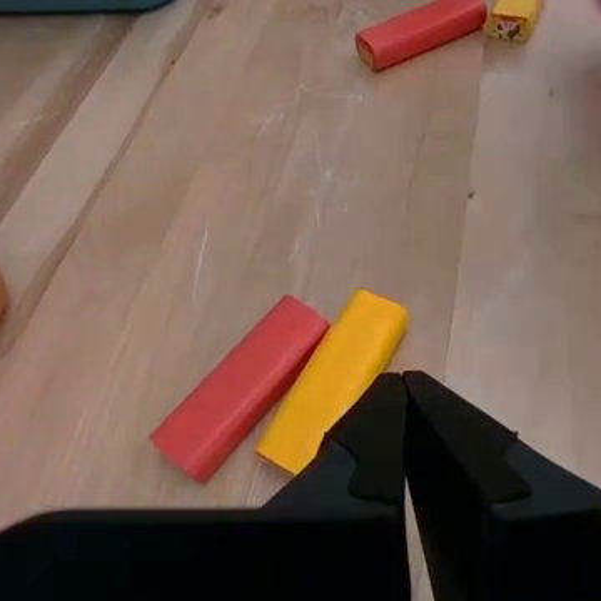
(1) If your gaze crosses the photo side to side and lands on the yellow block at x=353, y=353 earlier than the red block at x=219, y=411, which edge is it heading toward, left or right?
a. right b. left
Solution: b
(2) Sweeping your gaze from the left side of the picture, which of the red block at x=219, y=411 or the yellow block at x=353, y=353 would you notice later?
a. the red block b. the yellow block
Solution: b
